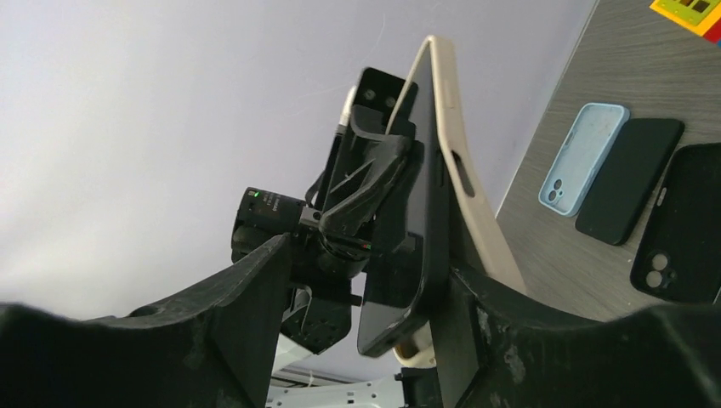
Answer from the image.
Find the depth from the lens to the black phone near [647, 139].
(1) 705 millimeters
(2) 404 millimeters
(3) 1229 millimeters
(2)
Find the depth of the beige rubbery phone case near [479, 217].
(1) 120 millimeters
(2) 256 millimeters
(1)
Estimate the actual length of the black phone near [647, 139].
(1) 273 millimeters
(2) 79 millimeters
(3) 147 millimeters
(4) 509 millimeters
(3)
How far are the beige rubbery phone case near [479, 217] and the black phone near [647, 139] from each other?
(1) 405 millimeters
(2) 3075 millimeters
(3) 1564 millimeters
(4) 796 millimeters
(1)
